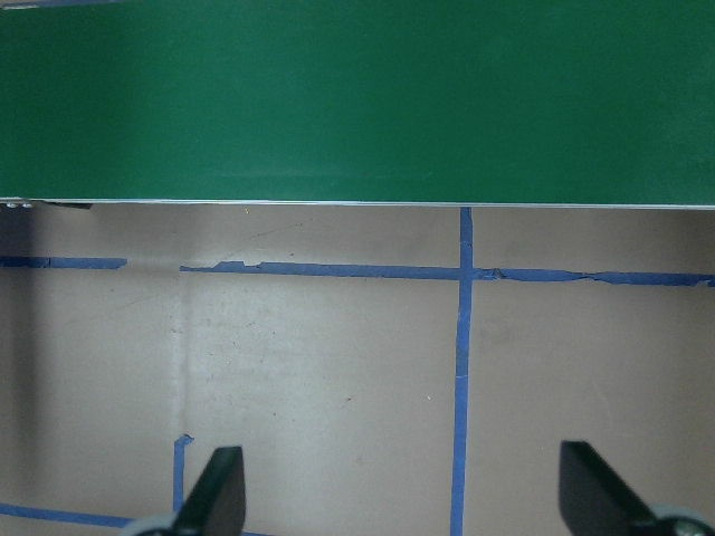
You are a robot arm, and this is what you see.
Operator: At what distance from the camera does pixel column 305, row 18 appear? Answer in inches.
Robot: 14.4 inches
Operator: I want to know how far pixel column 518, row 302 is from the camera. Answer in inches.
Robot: 16.6 inches
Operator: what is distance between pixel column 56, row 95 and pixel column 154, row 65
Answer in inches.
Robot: 3.3 inches
